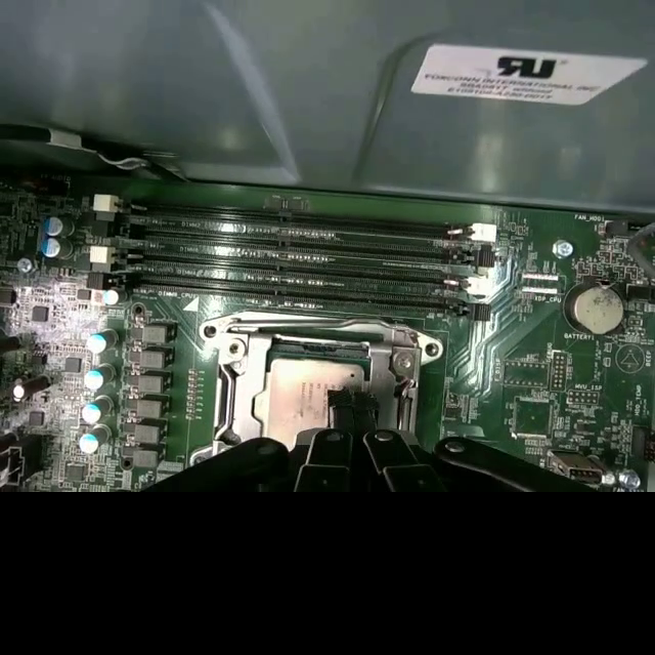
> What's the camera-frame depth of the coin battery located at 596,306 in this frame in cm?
approx. 16.3 centimeters
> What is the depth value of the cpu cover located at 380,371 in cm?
approx. 16.3 centimeters
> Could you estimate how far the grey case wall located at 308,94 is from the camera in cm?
approx. 7.6 centimeters
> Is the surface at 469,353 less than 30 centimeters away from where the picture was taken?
yes
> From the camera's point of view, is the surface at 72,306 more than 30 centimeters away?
no
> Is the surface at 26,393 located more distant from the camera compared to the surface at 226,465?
yes
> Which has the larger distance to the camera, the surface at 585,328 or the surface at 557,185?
the surface at 585,328
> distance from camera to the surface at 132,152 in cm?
approx. 14.9 centimeters
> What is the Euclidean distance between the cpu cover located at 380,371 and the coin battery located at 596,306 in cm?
approx. 9.2 centimeters
